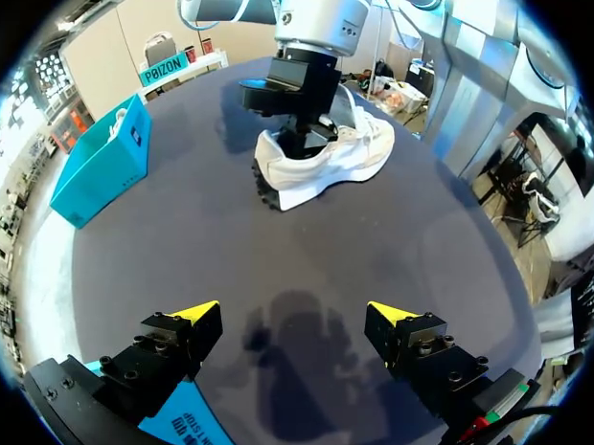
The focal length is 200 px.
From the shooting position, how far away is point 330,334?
0.231 meters

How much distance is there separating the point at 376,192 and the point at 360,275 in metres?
0.152

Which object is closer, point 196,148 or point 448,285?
point 448,285

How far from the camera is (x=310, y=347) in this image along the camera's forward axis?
0.223 metres

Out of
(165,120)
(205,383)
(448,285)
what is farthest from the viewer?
(165,120)

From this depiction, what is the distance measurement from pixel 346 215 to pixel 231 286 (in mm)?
205

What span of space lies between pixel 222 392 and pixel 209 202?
31.1 cm

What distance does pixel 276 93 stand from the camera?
17.5 cm

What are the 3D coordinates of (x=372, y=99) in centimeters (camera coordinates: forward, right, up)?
(191.3, 86.9, 143.4)

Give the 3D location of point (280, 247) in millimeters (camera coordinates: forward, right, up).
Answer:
(293, -24, -36)

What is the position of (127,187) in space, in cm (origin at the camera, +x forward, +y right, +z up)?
(36.9, -42.0, 9.3)

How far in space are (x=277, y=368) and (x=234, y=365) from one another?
5.8cm

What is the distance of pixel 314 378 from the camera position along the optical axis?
202mm

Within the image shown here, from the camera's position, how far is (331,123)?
0.221 m

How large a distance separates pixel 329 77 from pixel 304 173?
0.134 metres

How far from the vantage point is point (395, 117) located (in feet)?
5.828

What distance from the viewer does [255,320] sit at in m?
0.242

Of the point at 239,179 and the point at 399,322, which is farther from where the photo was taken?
the point at 239,179

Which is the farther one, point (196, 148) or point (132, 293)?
point (196, 148)

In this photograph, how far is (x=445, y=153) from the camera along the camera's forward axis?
59.1cm

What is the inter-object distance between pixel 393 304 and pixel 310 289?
0.121 m

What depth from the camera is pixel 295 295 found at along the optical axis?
25.8 centimetres

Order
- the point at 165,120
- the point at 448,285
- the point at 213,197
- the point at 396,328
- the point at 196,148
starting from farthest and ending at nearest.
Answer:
1. the point at 165,120
2. the point at 196,148
3. the point at 213,197
4. the point at 448,285
5. the point at 396,328
